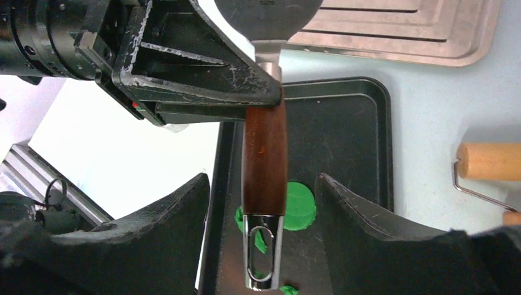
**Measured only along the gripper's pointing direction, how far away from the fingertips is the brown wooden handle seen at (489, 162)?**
About 3.0 inches along the axis.

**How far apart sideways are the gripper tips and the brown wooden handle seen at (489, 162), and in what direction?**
My estimate is 9.1 inches to the right.

